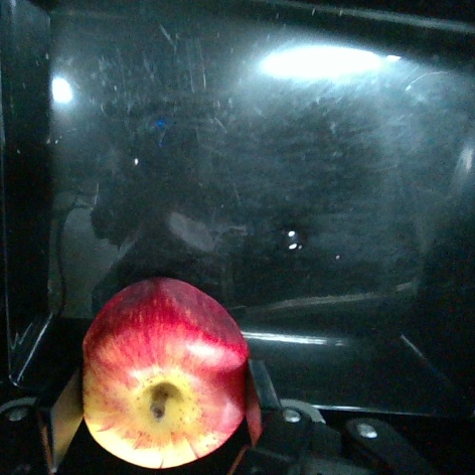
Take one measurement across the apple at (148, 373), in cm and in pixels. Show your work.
True size ~ 6.0 cm
Edge pixels: (84, 373), (247, 373)
Apparent size = 247 - 84 = 163 px
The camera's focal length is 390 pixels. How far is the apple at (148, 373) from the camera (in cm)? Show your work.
Distance = focal length * true size / apparent size = 390 * 6.0 / 163 = 14.4 cm
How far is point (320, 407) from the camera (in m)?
0.243
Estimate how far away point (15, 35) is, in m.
0.173
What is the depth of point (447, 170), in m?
0.197
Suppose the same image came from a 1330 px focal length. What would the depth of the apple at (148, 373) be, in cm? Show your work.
Distance = focal length * true size / apparent size = 1330 * 6.0 / 163 = 49.0 cm
